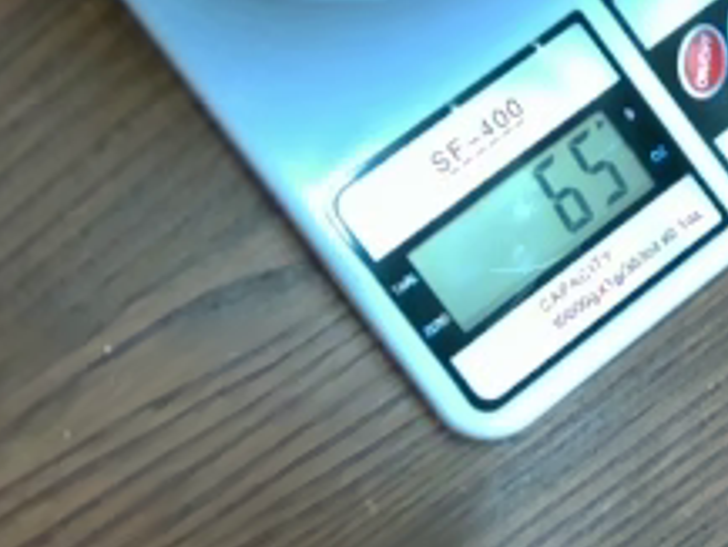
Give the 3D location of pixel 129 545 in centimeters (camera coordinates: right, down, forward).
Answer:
(-4.7, 5.6, 23.1)

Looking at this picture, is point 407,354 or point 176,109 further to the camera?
point 176,109

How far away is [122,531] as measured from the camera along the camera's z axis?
232 millimetres

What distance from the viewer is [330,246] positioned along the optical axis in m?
0.22

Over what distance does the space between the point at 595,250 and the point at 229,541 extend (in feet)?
0.32

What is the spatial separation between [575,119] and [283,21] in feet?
0.21

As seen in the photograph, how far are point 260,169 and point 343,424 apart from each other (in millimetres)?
56

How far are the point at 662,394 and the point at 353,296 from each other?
7.2 centimetres

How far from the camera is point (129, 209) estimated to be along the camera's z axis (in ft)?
0.80

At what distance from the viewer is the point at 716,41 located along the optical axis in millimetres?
227

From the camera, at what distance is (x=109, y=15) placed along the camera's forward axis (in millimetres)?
250

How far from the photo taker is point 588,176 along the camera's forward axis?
0.22 meters

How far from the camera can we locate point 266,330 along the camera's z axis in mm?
238

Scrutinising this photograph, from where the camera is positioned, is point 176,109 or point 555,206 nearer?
point 555,206

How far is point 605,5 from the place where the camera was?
22.6 cm

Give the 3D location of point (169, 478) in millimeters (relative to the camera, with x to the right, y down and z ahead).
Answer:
(-40, 43, 233)

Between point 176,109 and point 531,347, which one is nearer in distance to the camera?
point 531,347

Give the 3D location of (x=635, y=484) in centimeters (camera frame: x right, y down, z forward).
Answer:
(5.9, 4.6, 23.1)

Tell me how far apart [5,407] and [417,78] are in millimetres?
109

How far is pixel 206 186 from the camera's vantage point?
0.24 metres

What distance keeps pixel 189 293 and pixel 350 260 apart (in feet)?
0.13
